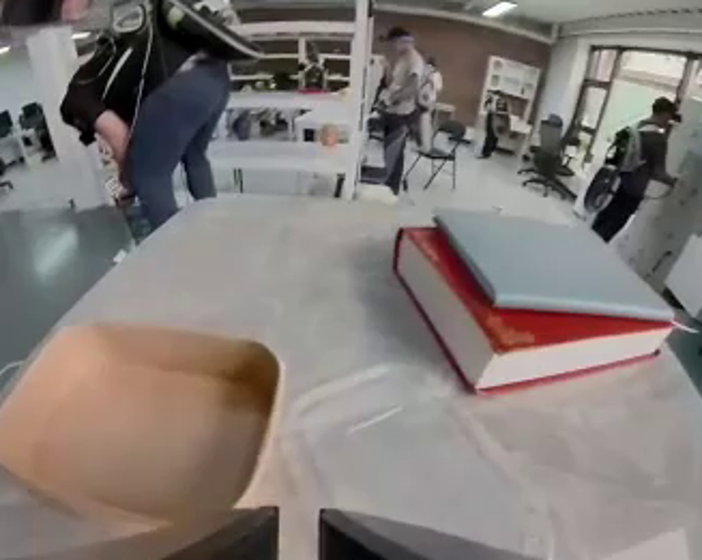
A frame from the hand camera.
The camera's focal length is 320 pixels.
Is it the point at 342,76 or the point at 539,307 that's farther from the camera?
the point at 342,76
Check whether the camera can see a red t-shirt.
nope
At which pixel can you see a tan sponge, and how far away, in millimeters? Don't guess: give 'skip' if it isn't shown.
skip
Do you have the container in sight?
yep
